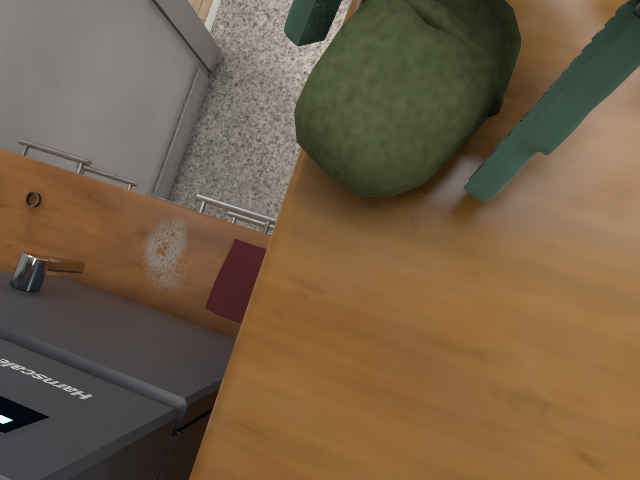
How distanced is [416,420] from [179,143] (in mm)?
1468

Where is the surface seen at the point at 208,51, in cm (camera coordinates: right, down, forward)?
(-36.1, -61.0, 152.0)

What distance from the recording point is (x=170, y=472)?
1.102 ft

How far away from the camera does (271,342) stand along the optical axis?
8.22 inches

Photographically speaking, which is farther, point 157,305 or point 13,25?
point 13,25

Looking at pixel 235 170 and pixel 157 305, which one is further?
pixel 235 170

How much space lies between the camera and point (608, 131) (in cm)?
19.9

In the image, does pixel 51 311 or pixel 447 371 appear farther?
pixel 51 311

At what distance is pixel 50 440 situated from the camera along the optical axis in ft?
0.743

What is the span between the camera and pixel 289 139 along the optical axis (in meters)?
1.523

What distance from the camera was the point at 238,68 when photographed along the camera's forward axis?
157.9 cm

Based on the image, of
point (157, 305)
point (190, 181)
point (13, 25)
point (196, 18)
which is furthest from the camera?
point (190, 181)

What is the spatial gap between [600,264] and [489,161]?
7.1 centimetres

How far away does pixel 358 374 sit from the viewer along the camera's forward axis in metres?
0.202

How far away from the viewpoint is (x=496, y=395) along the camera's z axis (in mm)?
193

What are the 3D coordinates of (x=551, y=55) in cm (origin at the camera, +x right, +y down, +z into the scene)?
(10.2, -8.1, 20.6)

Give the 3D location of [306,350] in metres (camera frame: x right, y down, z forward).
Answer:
(-0.006, 0.048, 0.206)

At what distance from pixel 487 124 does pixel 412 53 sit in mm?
67

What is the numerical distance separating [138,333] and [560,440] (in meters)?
0.391

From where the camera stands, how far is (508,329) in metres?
0.196

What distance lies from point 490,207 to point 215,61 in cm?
155.9

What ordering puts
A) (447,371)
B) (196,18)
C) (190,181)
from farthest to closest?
(190,181) > (196,18) > (447,371)

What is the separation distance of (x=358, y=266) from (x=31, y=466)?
0.164 m
